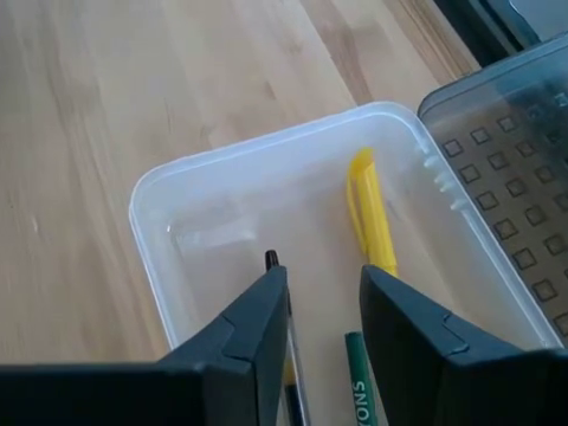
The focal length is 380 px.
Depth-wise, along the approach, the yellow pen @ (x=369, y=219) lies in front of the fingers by 75 mm.
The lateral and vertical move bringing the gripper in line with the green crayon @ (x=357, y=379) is 19 mm right and 63 mm down.
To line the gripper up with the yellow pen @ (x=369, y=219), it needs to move 29 mm right.
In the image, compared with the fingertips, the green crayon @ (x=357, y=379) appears lower.
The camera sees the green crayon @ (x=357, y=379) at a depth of 157 mm.
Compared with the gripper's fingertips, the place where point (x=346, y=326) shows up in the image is lower.
